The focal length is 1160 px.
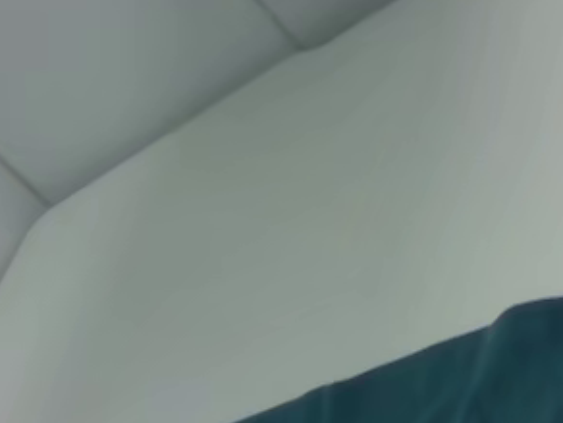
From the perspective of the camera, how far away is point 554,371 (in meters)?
0.531

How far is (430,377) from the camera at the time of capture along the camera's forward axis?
591 millimetres

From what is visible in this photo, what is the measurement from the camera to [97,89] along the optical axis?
1186 millimetres

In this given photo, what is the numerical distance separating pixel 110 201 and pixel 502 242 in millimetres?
608

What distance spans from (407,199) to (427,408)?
194mm

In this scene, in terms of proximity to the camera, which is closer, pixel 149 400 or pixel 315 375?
pixel 315 375

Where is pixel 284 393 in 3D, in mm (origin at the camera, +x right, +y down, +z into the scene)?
(2, 105, 677)

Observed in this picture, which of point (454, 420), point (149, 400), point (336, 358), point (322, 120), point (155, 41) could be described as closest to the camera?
point (454, 420)

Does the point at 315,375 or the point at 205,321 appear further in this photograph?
the point at 205,321

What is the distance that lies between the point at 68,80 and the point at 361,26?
0.337 meters

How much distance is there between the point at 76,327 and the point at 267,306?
275 mm

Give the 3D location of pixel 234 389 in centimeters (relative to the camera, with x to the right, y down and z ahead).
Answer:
(-2.9, 11.0, 72.1)

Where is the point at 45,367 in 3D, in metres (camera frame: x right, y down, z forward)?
(-0.199, 0.132, 0.972)

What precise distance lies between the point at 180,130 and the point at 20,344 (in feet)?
0.883

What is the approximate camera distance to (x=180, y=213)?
0.999 meters

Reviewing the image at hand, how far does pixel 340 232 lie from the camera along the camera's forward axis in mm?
770

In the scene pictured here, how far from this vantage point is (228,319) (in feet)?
2.613

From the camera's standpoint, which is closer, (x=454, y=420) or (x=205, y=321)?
(x=454, y=420)

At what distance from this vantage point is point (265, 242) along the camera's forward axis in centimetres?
83.9

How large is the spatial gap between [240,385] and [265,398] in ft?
0.116

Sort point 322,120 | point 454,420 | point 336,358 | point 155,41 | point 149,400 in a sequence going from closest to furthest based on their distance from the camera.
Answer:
point 454,420 → point 336,358 → point 149,400 → point 322,120 → point 155,41

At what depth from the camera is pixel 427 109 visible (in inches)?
31.77

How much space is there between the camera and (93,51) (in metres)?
1.154
